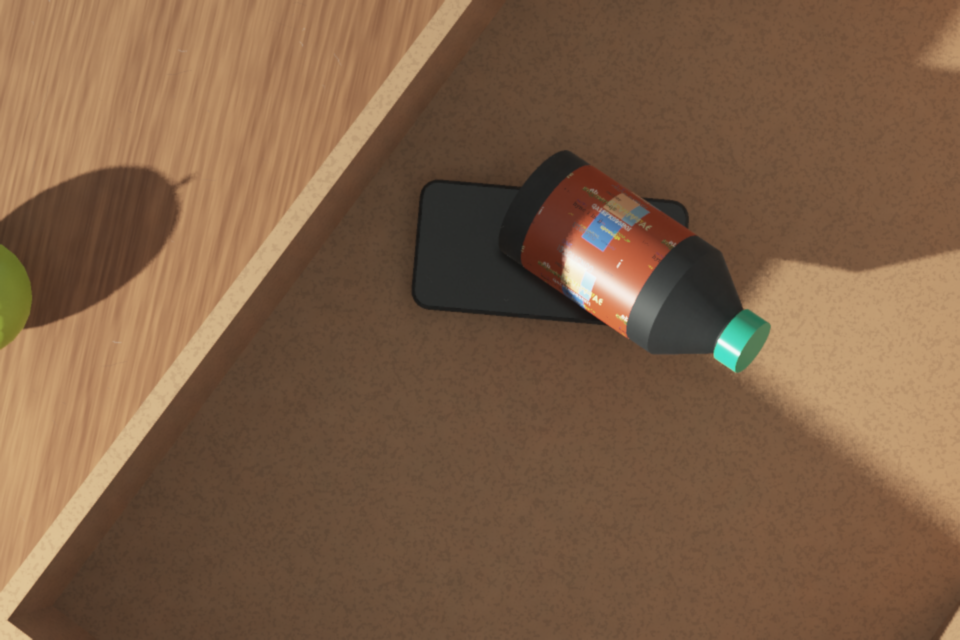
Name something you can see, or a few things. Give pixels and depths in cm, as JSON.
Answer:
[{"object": "bottle", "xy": [629, 264], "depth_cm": 165.9}]

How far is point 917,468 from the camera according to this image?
5.722ft

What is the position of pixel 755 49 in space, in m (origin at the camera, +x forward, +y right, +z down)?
(1.754, 0.146, -0.143)

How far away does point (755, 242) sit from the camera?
1.750m

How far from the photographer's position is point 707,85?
5.752 ft

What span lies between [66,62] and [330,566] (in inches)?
11.85

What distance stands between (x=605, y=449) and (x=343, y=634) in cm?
16.8

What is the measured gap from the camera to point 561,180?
168.2 centimetres

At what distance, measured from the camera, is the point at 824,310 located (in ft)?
5.735

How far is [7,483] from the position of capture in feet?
5.733

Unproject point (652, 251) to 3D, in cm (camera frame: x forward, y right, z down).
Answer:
(165.9, 8.6, -3.4)

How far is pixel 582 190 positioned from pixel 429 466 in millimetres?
175

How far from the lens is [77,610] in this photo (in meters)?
1.741

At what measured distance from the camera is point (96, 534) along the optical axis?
1.695 m

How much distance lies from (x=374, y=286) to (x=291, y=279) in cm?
5.1
